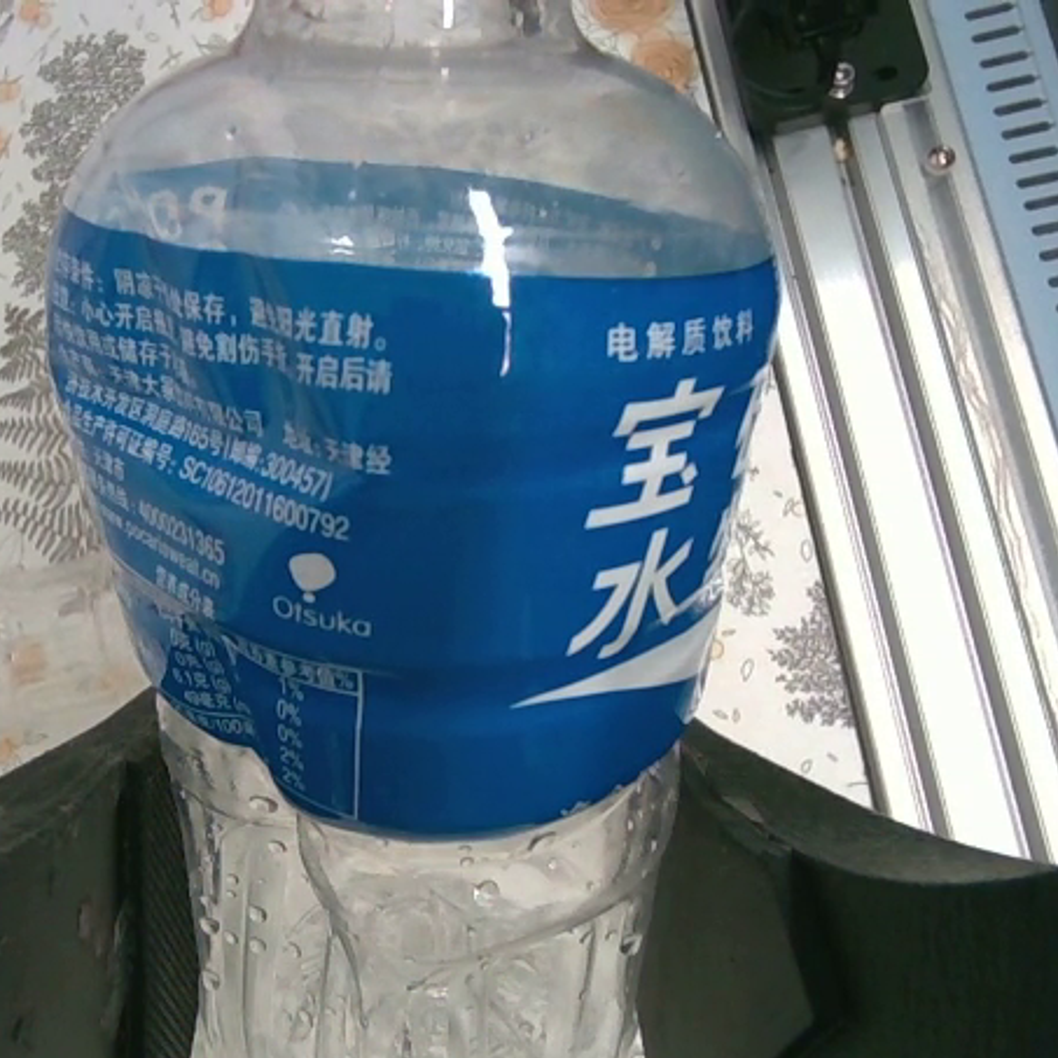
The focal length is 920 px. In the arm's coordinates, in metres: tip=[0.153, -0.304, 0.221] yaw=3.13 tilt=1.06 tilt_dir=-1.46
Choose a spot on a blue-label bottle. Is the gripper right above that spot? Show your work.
Blue-label bottle: at (414, 468)
Where the gripper would land: (412, 677)
Gap right in the picture: about 0.021 m
Gap up in the picture: about 0.008 m
Picture right, in the arm's axes = (cos(yaw), sin(yaw)) = (cos(3.13), sin(3.13)) = (-1.000, 0.012)
Picture up, in the arm's axes = (-sin(yaw), cos(yaw)) = (-0.012, -1.000)
Move = gap right * picture right + gap up * picture up = 0.021 * (-1.000, 0.012) + 0.008 * (-0.012, -1.000) = (-0.021, -0.008) m
New position = tip + move = (0.153, -0.304) + (-0.021, -0.008) = (0.132, -0.312) m
Distance to move = sqrt((-0.021)^2 + (-0.008)^2) = 0.022 m
Lined up (within 0.02 m)? 0.022 >= 0.02, so no
